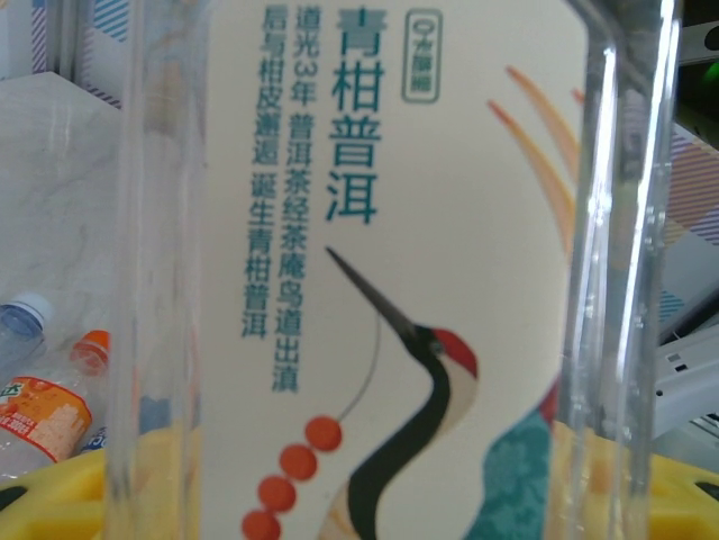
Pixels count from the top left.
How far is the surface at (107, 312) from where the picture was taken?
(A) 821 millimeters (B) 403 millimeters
(B) 403 millimeters
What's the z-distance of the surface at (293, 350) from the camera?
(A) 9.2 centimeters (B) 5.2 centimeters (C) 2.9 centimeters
(B) 5.2 centimeters
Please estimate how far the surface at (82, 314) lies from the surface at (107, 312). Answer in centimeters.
2.0 centimeters
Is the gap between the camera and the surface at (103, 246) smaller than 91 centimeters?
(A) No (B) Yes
(B) Yes
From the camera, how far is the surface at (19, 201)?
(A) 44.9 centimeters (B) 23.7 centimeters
(A) 44.9 centimeters
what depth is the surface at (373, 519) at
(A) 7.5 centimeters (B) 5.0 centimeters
(B) 5.0 centimeters
